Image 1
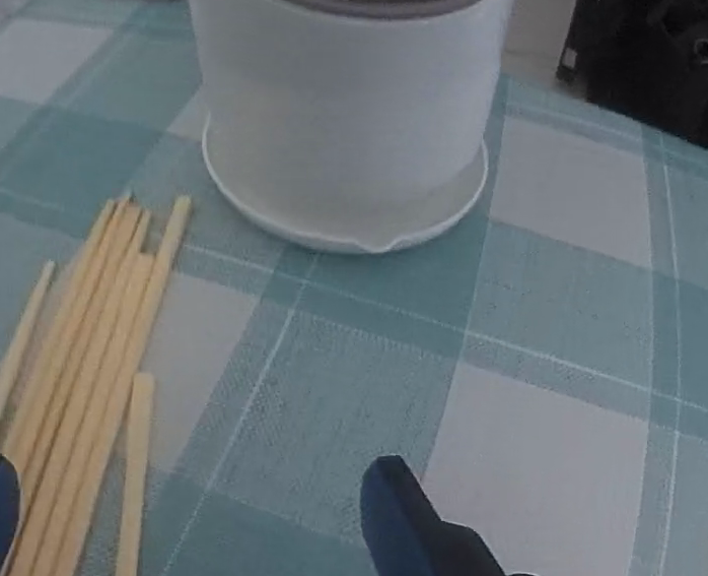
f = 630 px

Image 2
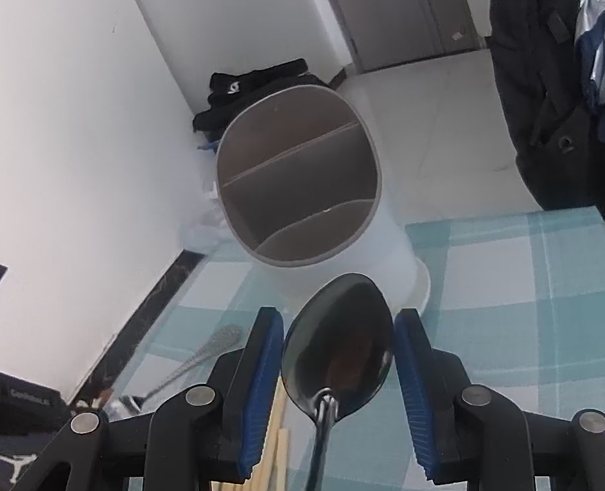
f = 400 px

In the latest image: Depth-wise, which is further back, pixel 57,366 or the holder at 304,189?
pixel 57,366
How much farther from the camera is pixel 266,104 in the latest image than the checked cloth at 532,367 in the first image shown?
7.2 cm
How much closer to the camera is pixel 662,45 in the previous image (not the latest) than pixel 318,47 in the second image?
186.2 cm
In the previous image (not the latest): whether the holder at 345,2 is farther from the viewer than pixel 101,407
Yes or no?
no
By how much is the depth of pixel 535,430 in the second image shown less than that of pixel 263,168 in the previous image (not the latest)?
14.1 cm
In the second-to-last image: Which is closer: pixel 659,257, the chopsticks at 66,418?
the chopsticks at 66,418
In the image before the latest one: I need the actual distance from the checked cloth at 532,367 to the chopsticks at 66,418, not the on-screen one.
15.7 cm
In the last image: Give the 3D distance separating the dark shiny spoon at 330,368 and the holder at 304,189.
18.1 cm
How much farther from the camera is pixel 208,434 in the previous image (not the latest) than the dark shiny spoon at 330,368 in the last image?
7.7 cm
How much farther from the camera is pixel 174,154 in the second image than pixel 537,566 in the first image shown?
115.6 cm
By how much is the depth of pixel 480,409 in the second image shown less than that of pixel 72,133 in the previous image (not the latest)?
19.2 cm
